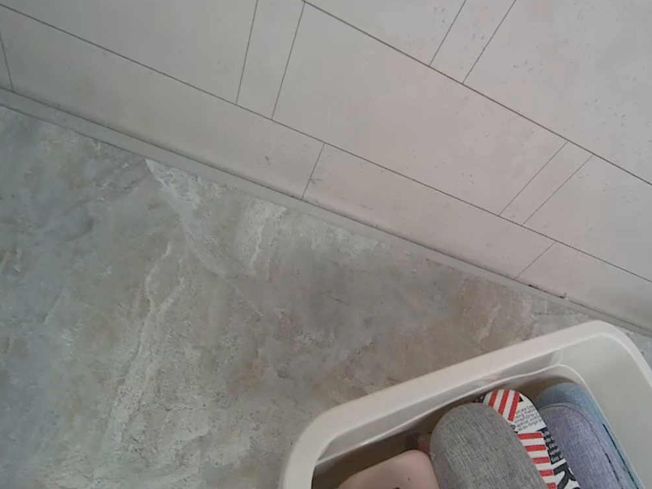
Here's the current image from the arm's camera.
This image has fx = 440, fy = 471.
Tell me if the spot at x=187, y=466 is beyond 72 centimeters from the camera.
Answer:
No.
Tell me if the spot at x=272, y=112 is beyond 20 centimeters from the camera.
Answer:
Yes.
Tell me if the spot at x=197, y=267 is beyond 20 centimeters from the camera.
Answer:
Yes.
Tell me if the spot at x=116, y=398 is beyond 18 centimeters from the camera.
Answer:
Yes.
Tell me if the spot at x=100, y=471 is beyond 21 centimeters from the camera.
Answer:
Yes.
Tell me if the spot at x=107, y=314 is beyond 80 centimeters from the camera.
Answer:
No.
